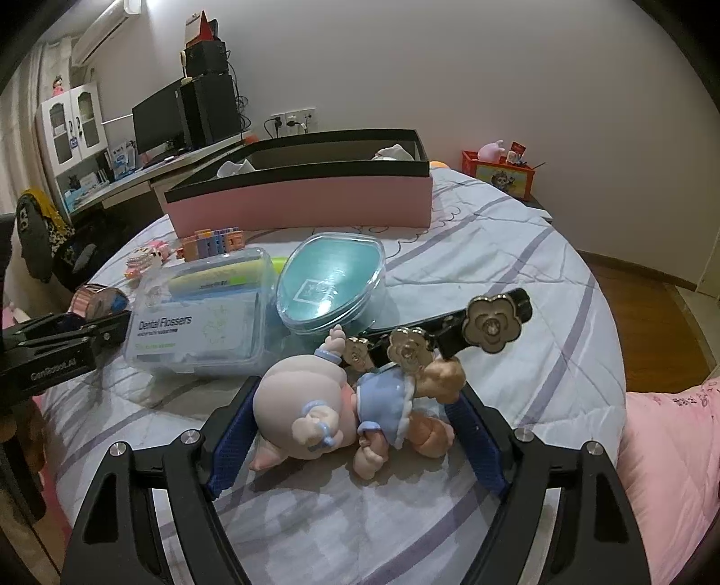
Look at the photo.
The distance between the lens and point <347, 85> is 100.5 cm.
From where the picture was taken, point <424, 122> is about 107.8 cm away.
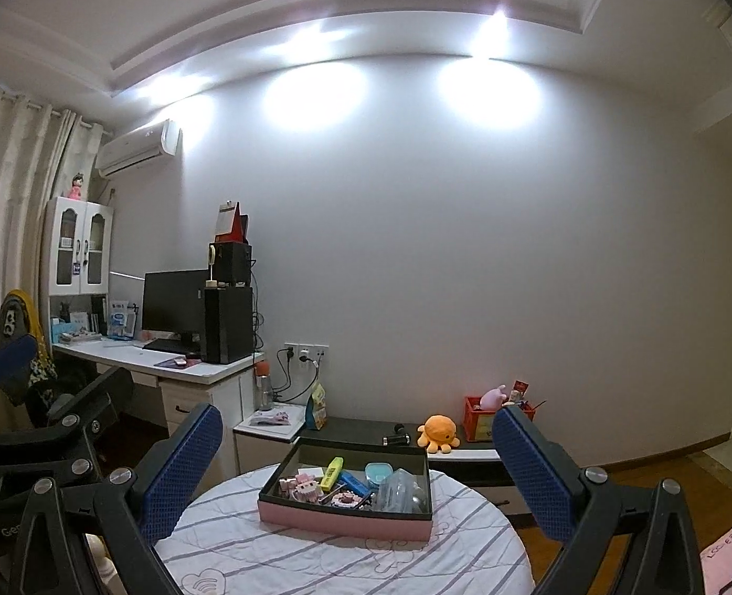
The distance between the lens and point <221, 520> is 39.5 cm.
From where the picture was taken, point <481, 498> is about 49.0 cm away.
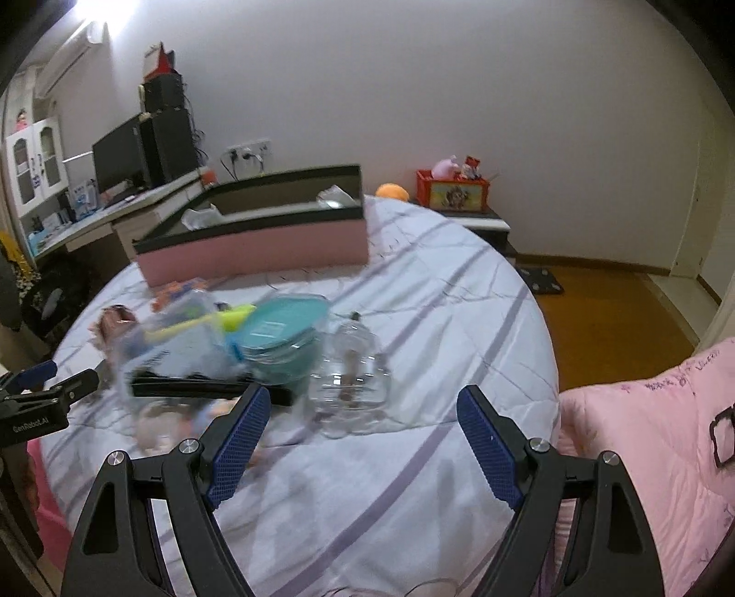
The distance between the lens and point <578, 400> is 30.1 cm.
From where the picture was taken, point <244, 196> is about 42.8 cm away.
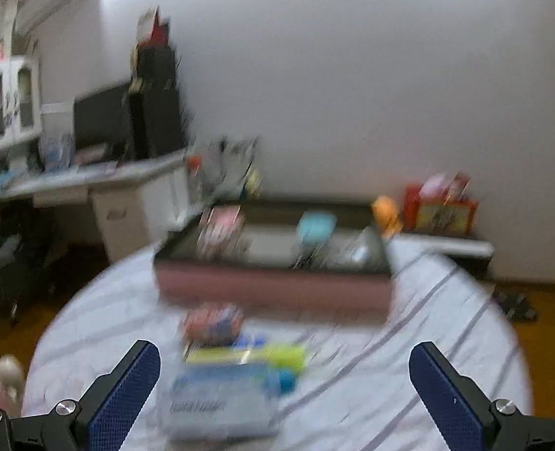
The distance between the lens and point <186, 128> is 152.8 cm.
From where the picture was taken, point <134, 214> is about 115.3 cm away.
